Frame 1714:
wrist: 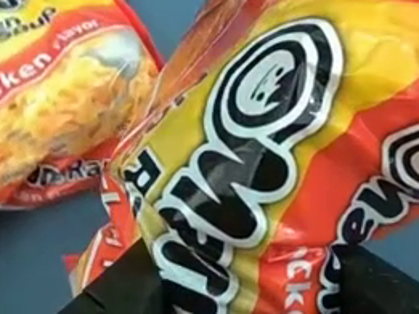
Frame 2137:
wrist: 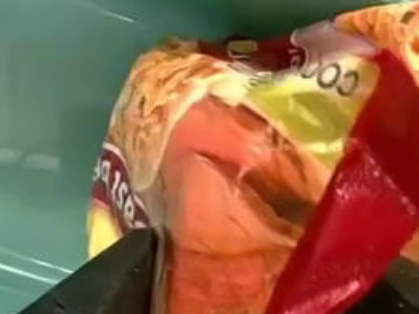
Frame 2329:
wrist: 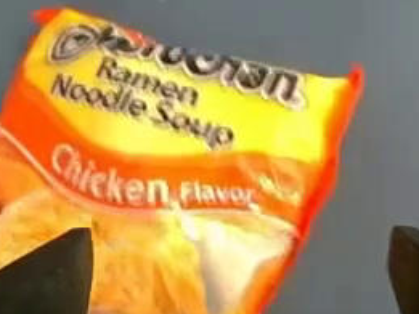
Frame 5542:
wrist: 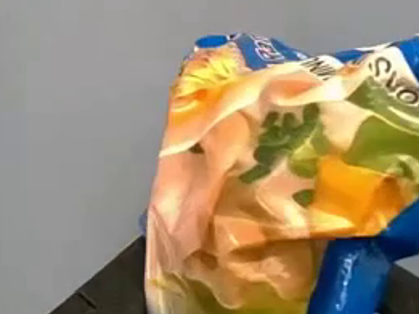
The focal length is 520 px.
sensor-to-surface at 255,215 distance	7.1 centimeters.
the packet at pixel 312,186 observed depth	7.1 centimeters.
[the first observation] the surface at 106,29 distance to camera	20.1 centimeters.
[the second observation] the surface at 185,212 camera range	8.6 centimeters.
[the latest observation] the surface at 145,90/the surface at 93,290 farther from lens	The surface at 145,90.
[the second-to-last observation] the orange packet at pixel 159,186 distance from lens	16.6 centimeters.
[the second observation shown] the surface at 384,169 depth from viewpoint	7.5 centimeters.
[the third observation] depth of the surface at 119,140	17.3 centimeters.
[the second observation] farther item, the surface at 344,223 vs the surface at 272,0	The surface at 272,0.
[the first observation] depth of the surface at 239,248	7.6 centimeters.
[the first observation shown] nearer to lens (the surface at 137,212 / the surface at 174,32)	The surface at 137,212.
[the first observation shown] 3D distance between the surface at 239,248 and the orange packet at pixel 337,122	2.3 centimeters.
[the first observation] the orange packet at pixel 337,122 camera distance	7.3 centimeters.
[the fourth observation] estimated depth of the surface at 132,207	22.4 centimeters.
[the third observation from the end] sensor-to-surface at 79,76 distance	21.1 centimeters.
